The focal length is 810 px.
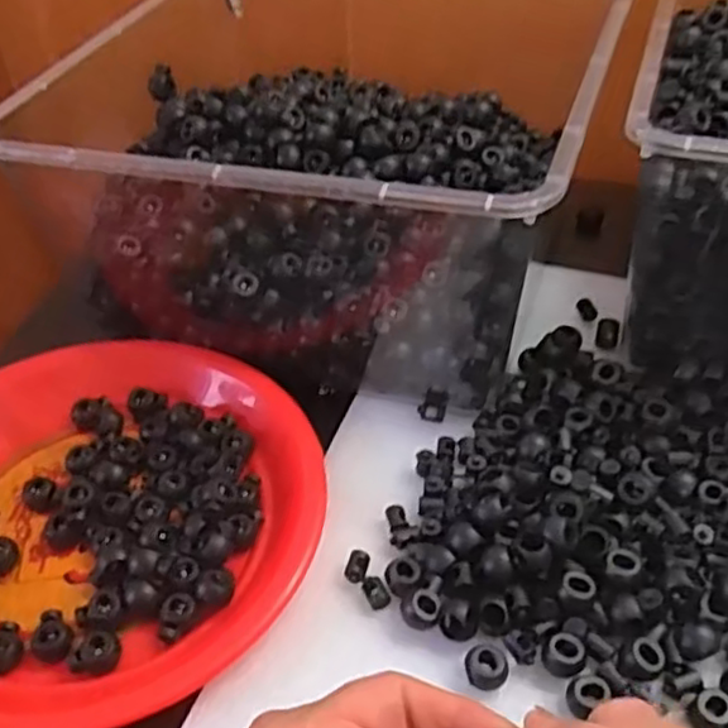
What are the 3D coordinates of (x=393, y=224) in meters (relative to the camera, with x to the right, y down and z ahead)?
(0.016, -0.076, 0.448)

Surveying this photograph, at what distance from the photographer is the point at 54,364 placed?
459mm

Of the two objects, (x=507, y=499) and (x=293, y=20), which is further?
(x=293, y=20)

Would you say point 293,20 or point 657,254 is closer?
point 657,254

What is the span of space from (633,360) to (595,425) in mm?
64

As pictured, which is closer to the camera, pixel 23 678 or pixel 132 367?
pixel 23 678

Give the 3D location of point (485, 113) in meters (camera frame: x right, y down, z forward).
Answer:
(0.074, -0.153, 0.509)

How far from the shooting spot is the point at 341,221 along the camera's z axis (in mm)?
451

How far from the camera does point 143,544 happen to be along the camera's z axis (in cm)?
37.4

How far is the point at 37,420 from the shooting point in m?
0.445

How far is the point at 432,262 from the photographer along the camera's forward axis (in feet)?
1.458

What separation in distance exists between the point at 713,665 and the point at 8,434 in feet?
1.204

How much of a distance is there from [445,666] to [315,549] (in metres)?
0.078

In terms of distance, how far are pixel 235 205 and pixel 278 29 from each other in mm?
452

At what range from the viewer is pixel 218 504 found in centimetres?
37.7

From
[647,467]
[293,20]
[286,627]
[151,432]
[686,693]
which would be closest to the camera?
[686,693]

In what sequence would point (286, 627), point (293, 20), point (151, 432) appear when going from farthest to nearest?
point (293, 20), point (151, 432), point (286, 627)

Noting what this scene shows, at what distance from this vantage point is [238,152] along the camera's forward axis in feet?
1.556

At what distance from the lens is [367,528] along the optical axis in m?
0.377

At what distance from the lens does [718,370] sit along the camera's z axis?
16.56 inches

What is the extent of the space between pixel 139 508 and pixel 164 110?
0.247 m

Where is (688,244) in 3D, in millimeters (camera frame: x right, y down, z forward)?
(152, -55, 390)

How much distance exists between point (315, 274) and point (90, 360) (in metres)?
0.145
